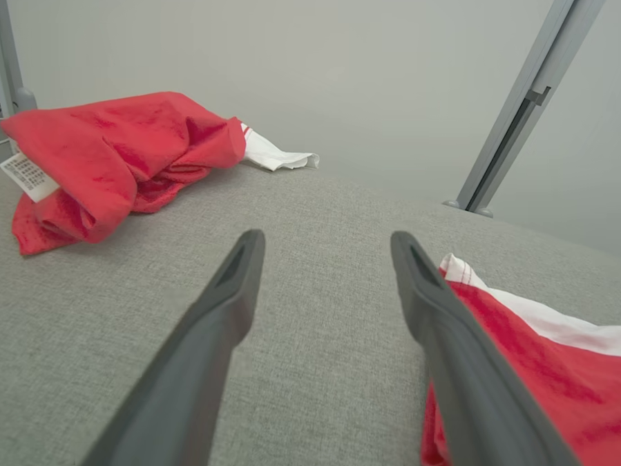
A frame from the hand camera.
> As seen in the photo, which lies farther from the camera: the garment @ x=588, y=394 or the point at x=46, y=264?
Between the point at x=46, y=264 and the garment @ x=588, y=394, the one that lies farther from the camera is the point at x=46, y=264.
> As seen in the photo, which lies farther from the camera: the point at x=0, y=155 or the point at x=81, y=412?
Between the point at x=81, y=412 and the point at x=0, y=155, the one that lies farther from the camera is the point at x=0, y=155.
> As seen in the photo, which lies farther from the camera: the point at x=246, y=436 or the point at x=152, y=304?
Between the point at x=152, y=304 and the point at x=246, y=436, the one that lies farther from the camera is the point at x=152, y=304.
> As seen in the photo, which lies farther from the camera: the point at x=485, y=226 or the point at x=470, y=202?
Between the point at x=470, y=202 and the point at x=485, y=226, the one that lies farther from the camera is the point at x=470, y=202.
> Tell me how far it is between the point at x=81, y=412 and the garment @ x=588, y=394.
From the point at x=81, y=412 to the garment @ x=588, y=394 it is 281 mm.
